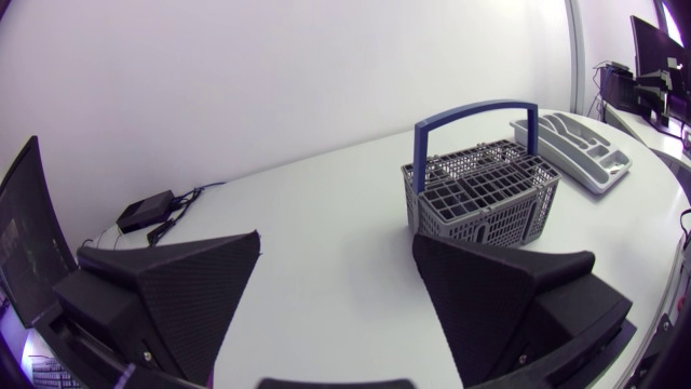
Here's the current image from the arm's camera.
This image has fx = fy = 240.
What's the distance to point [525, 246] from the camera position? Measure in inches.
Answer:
Maybe 11.4 inches.
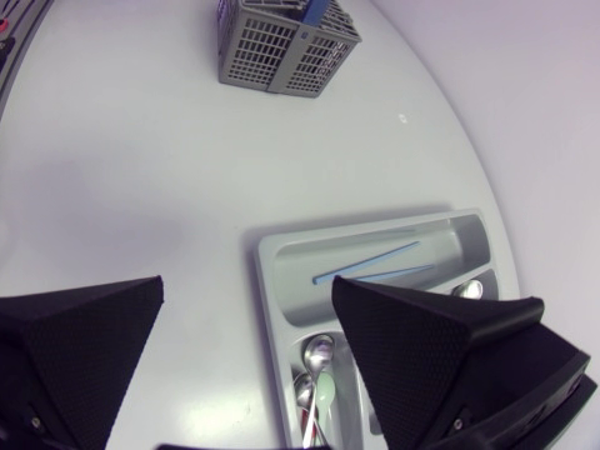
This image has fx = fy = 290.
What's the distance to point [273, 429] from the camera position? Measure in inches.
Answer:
Maybe 8.6 inches.
